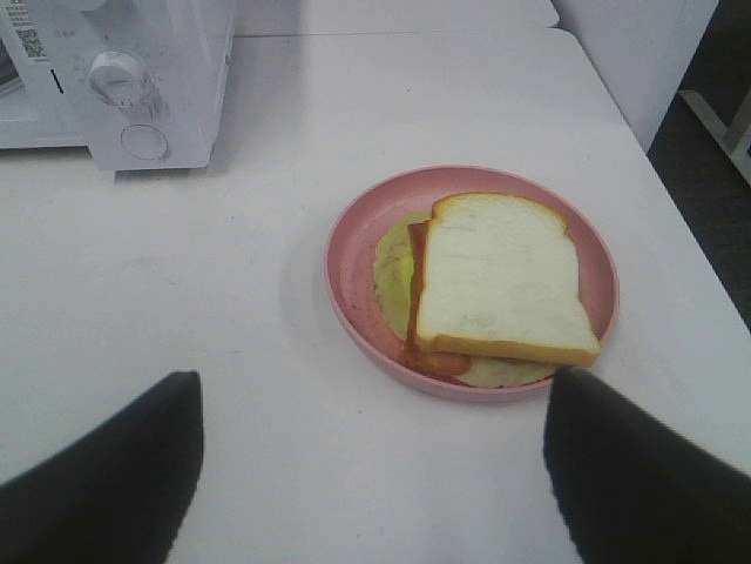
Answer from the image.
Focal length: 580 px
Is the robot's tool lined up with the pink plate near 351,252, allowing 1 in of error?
no
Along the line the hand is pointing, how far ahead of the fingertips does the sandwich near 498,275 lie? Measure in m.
That'd be 0.252 m.
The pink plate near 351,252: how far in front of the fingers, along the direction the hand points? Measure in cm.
That'd be 32.4 cm.
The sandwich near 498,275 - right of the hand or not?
yes
